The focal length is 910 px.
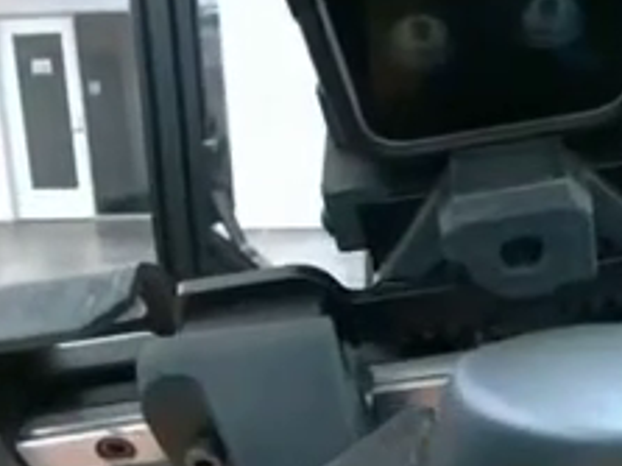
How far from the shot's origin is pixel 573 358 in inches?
3.24

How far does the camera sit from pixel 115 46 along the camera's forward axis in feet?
17.772

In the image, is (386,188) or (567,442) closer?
(567,442)

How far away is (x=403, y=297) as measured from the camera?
14.0 cm

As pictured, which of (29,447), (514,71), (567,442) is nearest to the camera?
(567,442)

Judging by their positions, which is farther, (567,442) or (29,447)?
(29,447)

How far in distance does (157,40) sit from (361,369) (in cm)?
54.8

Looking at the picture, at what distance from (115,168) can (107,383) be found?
5.478 meters

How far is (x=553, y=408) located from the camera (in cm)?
7.1

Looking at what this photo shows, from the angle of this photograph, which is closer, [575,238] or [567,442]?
[567,442]

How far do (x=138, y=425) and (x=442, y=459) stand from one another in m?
0.077

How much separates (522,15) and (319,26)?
2.7 centimetres

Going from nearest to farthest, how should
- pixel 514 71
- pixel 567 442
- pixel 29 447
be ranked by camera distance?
pixel 567 442
pixel 514 71
pixel 29 447

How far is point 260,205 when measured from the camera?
211.37 inches

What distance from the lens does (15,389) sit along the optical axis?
0.148m

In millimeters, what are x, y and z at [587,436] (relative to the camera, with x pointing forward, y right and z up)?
(67, 21, -16)

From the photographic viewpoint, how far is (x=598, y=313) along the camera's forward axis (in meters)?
0.135

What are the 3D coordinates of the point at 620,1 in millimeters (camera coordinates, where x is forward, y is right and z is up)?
(118, 42, 31)

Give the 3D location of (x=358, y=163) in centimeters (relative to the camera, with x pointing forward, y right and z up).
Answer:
(14.1, 0.8, 1.1)

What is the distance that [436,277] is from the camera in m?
0.139

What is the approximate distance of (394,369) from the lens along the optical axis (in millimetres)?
138

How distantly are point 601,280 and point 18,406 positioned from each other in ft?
0.299
